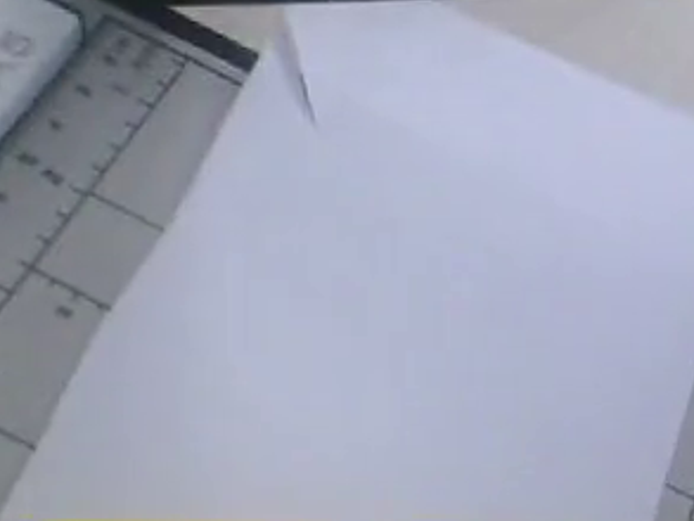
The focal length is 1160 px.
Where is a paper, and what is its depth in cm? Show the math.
Position in the image: (418, 311)
Endpoints: (147, 265), (659, 496)
Span in the image = √((659 - 147)² + (496 - 265)²) = 562 px
Actual span ≈ 10.8 cm
Distance = focal length · actual span / span in the image = 1160 · 10.8 / 562 = 22.3 cm
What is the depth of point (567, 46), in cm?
31.8
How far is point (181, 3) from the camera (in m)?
0.251
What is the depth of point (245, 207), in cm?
23.7
